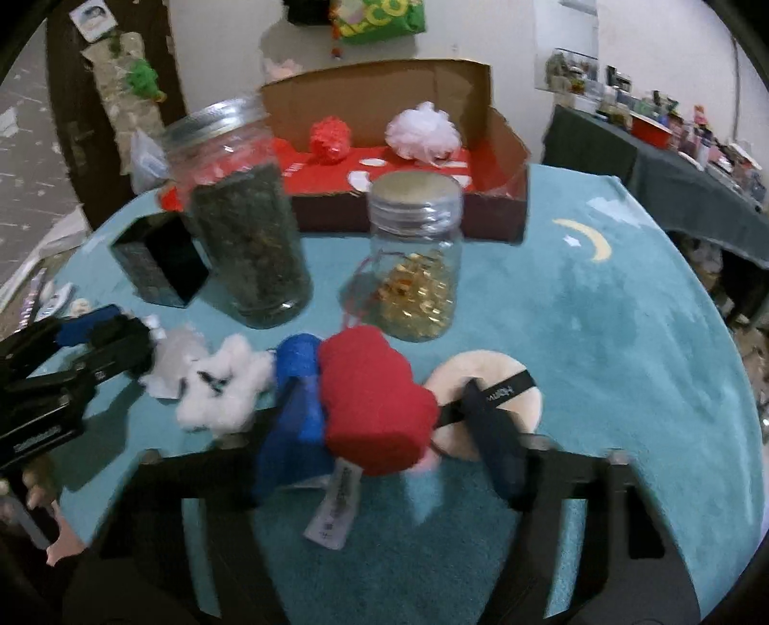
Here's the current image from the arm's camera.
Q: Tell me the width of the round jar at [415, 209] in the real world. In centimetres, please.
A: 4.1 centimetres
Q: How wide should I open the fingers to get around the red fuzzy plush at [383, 417] in centimetres?
A: 4.3 centimetres
Q: Which is closest to the camera between the cardboard box at [366, 94] and the red fuzzy plush at [383, 417]?
A: The red fuzzy plush
Q: Estimate the distance that separates the red fuzzy plush at [383, 417] and the cardboard box at [366, 94]. In centimetres, please.
A: 42.9 centimetres
